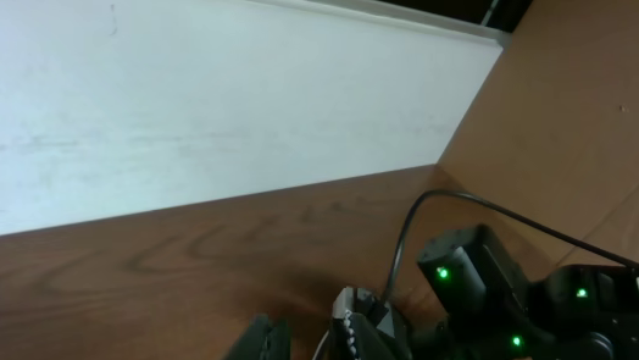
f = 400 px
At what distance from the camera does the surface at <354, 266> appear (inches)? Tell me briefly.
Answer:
Roughly 28.2 inches from the viewpoint.
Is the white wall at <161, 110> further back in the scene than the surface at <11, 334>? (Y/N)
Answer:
Y.
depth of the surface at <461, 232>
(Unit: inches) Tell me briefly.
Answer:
About 14.4 inches.
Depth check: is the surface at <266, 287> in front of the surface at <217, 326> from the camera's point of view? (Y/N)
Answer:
N.
